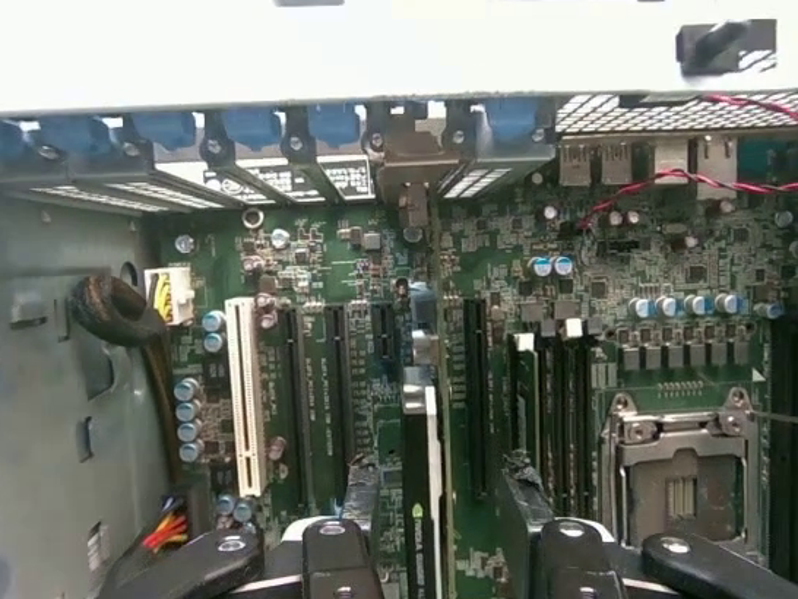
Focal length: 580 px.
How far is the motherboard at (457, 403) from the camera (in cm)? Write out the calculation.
True span ≈ 27.1 cm
Endpoints: (181, 453), (770, 348)
Span in pixels = √((770 − 181)² + (453 − 348)²) = 598 px
Depth = focal length × true span ÷ span in pixels = 580 × 27.1 ÷ 598 = 26.3 cm
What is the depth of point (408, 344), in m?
0.26
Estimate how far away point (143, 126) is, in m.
0.13
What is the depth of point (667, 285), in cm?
26.1
